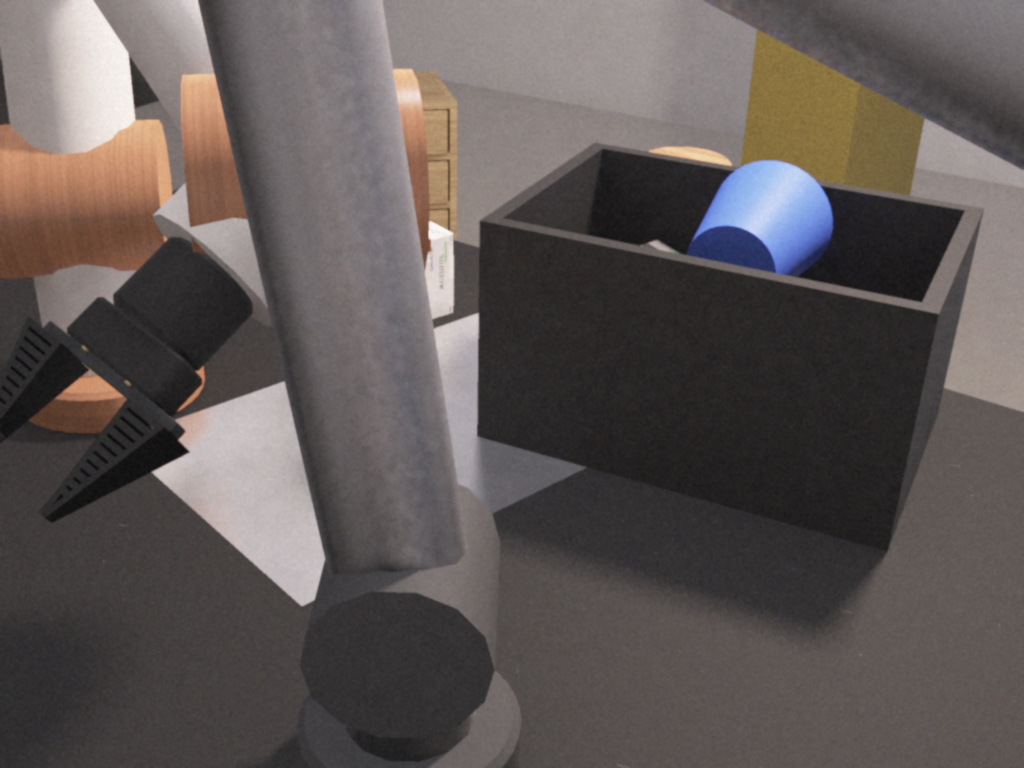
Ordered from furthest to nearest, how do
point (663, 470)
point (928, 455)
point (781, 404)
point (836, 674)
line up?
1. point (928, 455)
2. point (663, 470)
3. point (781, 404)
4. point (836, 674)

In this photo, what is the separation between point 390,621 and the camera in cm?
50.5

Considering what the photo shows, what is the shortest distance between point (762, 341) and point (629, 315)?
3.51 inches

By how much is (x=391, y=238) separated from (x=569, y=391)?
39.9 cm

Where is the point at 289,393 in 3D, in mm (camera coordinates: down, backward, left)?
(4, -489, 91)

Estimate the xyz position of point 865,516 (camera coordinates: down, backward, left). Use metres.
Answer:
(0.085, -0.772, -0.228)

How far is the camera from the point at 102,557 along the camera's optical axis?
75.1cm

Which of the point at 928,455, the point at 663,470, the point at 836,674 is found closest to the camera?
the point at 836,674

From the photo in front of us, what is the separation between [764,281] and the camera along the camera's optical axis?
2.408 ft

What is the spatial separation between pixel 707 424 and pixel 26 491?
1.514 feet

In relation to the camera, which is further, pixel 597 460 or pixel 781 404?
pixel 597 460

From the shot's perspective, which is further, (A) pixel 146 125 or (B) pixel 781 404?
(A) pixel 146 125

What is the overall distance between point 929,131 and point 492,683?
13.386 ft

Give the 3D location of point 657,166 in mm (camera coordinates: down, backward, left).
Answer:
(-170, -938, -114)

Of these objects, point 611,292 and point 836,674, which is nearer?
point 836,674

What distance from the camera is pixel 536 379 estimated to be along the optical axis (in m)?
0.843

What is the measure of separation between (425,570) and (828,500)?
360 mm

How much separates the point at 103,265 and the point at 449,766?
18.38 inches

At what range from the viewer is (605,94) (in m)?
4.867

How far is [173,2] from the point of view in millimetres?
646

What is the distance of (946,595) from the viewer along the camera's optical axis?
73.8 cm

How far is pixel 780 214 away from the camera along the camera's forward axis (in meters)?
0.815

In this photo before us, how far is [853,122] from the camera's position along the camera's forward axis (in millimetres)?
2587
